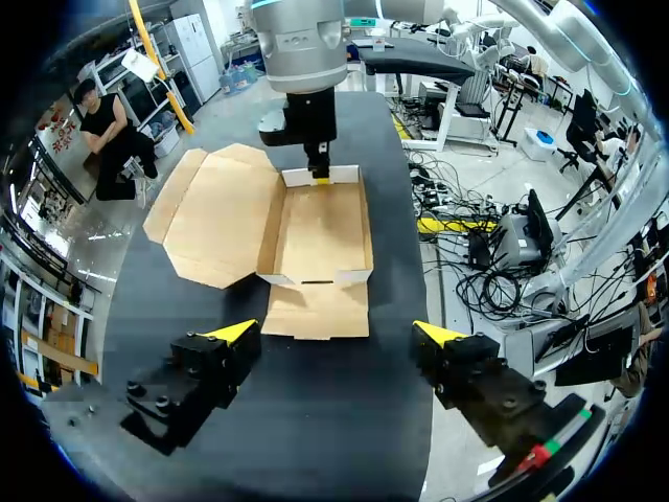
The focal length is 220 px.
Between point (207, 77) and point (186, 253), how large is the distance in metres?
4.394

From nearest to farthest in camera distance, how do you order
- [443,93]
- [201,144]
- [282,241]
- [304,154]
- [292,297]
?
1. [292,297]
2. [282,241]
3. [304,154]
4. [201,144]
5. [443,93]

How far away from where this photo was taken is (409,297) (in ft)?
0.926

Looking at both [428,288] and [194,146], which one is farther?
[428,288]

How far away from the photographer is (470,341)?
74 mm

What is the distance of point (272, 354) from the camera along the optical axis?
26.1 centimetres

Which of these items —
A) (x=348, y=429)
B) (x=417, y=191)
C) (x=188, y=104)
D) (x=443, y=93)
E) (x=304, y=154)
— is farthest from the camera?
(x=188, y=104)

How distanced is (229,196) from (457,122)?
1.758 metres

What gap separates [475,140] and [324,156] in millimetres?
1831

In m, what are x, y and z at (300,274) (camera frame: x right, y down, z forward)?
(-0.051, 0.042, 0.313)

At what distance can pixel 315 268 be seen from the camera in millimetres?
315

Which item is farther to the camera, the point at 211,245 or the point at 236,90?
the point at 236,90

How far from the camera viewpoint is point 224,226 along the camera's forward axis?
0.912 ft

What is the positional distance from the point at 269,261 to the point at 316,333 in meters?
0.124

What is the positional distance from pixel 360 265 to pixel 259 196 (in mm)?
188

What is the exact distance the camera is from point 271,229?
33.0cm

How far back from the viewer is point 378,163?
16.17 inches

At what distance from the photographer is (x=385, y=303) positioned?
0.282 metres

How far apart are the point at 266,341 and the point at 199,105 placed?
13.957 ft

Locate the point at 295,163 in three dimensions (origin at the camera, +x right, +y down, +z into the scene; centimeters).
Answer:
(-8.5, -17.0, 43.3)

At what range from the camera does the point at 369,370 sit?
0.242 meters

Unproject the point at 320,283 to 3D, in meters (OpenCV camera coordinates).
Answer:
(-0.022, 0.053, 0.303)

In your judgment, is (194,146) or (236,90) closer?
(194,146)
